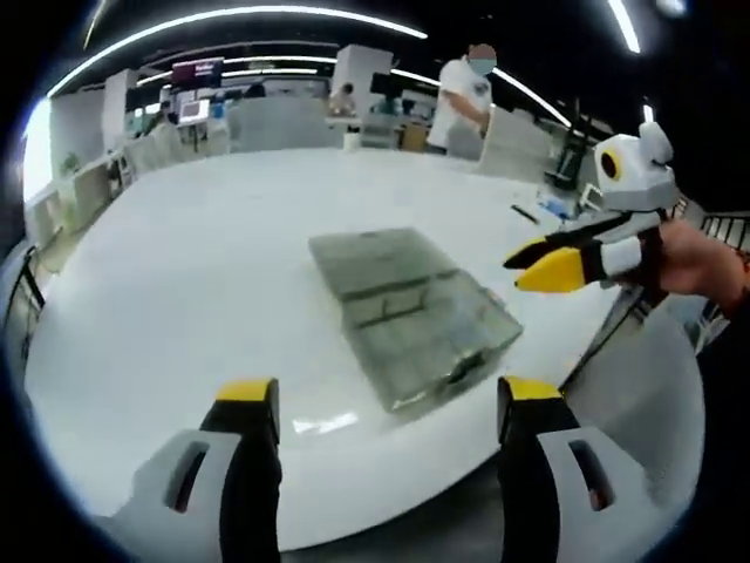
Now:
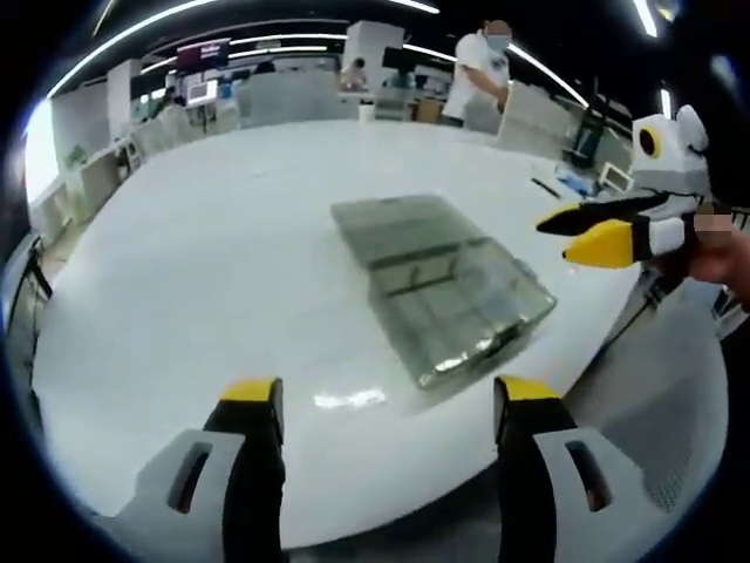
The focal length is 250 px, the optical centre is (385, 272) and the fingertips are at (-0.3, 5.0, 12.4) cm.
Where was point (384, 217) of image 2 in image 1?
[360, 251]
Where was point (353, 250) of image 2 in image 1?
[328, 283]
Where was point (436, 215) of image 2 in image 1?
[409, 249]
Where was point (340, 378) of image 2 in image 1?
[315, 401]
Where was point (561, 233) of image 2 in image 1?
[523, 266]
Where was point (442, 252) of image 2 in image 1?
[413, 285]
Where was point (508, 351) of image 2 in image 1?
[473, 376]
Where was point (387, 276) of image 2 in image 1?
[359, 308]
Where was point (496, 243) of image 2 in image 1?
[465, 274]
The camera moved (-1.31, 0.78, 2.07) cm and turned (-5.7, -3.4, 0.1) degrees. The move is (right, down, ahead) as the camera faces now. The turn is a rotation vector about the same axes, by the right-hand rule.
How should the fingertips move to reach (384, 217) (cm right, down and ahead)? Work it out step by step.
Same point in image 1: (360, 251)
Lens distortion: small
Corrected for the turn = (360, 251) rotated by (5.7, 3.4, -0.1) degrees = (375, 226)
Shift in x = 375 - 384 = -9 px, too small to triangulate
Depth by eye: about 32.4 cm
Right of the camera: about -0.1 cm
Down from the camera: about -7.3 cm
From the fingertips = (right, down, depth) - fingertips = (-0.1, -7.3, 32.4) - (-0.3, 5.0, 12.4) = (0.2, -12.3, 20.0) cm
Between the fingers? no
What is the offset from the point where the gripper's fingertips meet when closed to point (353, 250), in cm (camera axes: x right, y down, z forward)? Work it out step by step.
Same point in image 1: (328, 283)
Lens distortion: small
Corrected for the turn = (328, 283) rotated by (5.7, 3.4, -0.1) degrees = (343, 258)
Shift in x = 343 - 353 = -10 px
Pixels from centre = 343 - 385 = -42 px
Depth = (focal length * move right - pixels from centre * move ahead) / shift = (250 * (-1.31) - (-42) * 2.07) / (-10) = (-327.5 - (-86.94)) / (-10) = -240.56 / (-10) = 24.1 cm
Right of the camera = (x - centre x) * depth / focal length = (353 - 385) * 24.1 / 250 = -3.1 cm
Down from the camera = (y - centre y) * depth / focal length = (250 - 272) * 24.1 / 250 = -2.1 cm
From the fingertips = (right, down, depth) - fingertips = (-3.1, -2.1, 24.1) - (-0.3, 5.0, 12.4) = (-2.8, -7.1, 11.7) cm
Between the fingers? no
